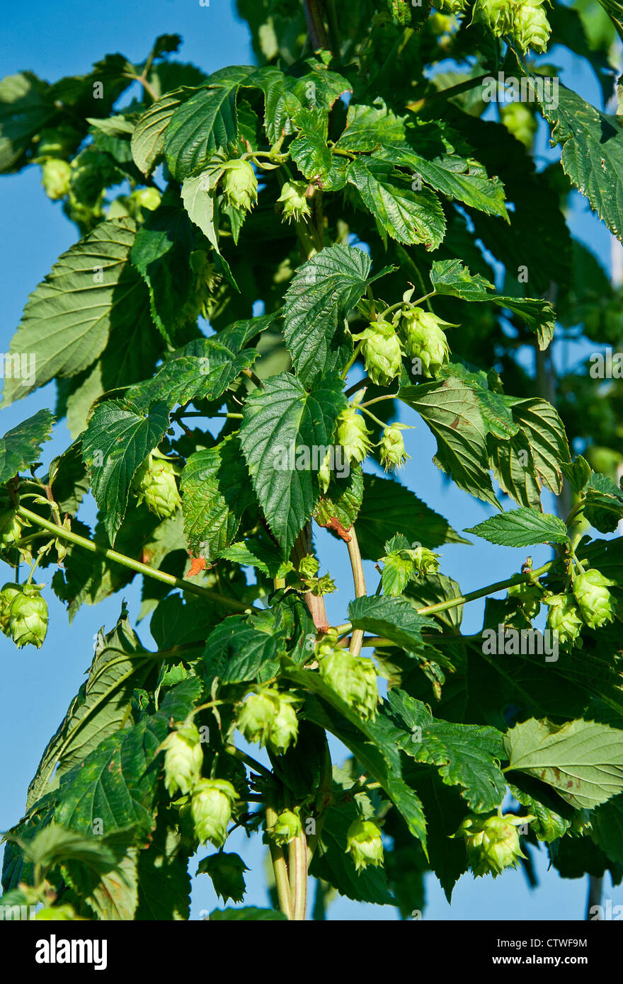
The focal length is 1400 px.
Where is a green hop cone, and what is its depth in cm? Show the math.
Position in the image: (492, 842)
Endpoints: (469, 861), (531, 815)
Size in pixels = √((531 − 469)² + (861 − 815)²) = 77 px
Physical size ≈ 3.2 cm
Depth = focal length × physical size / size in pixels = 1400 × 3.2 / 77 = 58.2 cm
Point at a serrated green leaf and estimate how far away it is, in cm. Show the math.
Position in the image: (289, 448)
Endpoints: (284, 552), (297, 379)
Size in pixels = √((297 − 284)² + (552 − 379)²) = 173 px
Physical size ≈ 7.0 cm
Depth = focal length × physical size / size in pixels = 1400 × 7.0 / 173 = 56.6 cm
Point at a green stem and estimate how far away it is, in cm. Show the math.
Position in the image: (130, 561)
Endpoints: (15, 510), (246, 610)
Size in pixels = √((246 − 15)² + (610 − 510)²) = 252 px
Physical size ≈ 11.0 cm
Depth = focal length × physical size / size in pixels = 1400 × 11.0 / 252 = 61.1 cm
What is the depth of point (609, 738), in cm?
63.1
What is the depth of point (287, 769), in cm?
58.6
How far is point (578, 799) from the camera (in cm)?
61.7
